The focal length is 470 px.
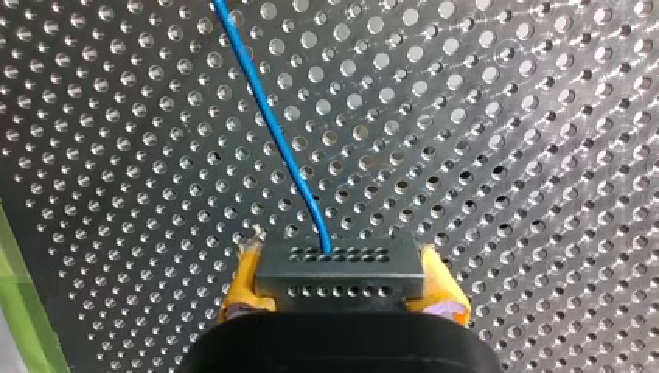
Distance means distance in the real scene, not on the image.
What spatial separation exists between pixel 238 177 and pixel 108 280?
14.3cm

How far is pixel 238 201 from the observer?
0.32 meters

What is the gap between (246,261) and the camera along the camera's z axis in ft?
0.42

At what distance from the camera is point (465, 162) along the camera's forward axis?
11.49 inches

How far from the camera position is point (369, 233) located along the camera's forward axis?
322 millimetres

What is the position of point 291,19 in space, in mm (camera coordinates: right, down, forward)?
(-23, -105, 274)

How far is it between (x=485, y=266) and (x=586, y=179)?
83mm

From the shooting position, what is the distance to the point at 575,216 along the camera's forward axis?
296 mm

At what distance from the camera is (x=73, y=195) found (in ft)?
1.12

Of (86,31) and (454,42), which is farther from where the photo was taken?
(86,31)

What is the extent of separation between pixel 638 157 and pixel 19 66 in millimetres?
393

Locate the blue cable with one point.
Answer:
(272, 131)

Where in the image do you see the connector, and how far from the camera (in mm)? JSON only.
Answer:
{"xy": [342, 258], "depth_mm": 121}

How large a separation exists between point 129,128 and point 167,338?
0.17m

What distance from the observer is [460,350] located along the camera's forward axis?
0.259 feet

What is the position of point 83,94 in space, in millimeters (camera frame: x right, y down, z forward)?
(-163, -69, 309)

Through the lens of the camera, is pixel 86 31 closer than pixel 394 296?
No

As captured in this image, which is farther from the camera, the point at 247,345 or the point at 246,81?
the point at 246,81

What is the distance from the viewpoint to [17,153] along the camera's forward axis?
33.3 cm
